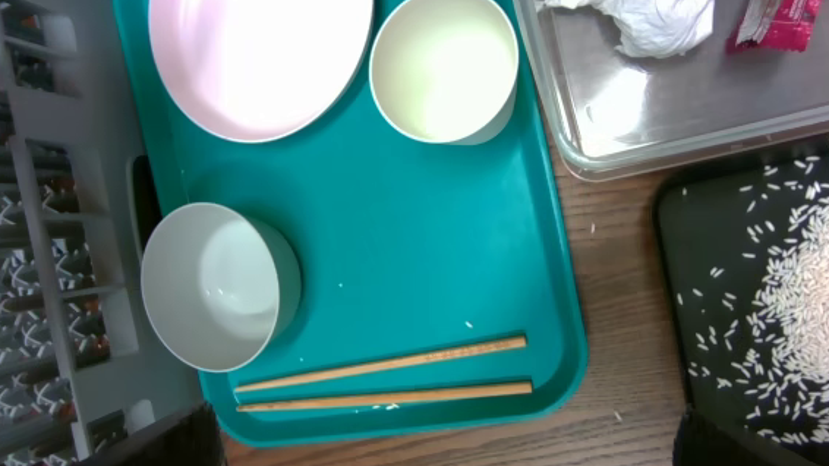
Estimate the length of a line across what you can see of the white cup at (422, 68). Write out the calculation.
Real size ≈ 7.6 cm
Edges: (369, 68), (517, 68)
Apparent size = 517 − 369 = 148 px
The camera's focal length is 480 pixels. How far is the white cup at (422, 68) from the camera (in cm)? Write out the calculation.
Depth = focal length × real size ÷ apparent size = 480 × 7.6 ÷ 148 = 24.6 cm
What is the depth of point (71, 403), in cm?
30.9
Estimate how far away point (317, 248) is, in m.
0.360
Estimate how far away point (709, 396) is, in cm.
29.3
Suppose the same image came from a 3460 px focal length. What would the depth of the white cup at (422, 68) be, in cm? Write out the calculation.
Depth = focal length × real size ÷ apparent size = 3460 × 7.6 ÷ 148 = 177.7 cm
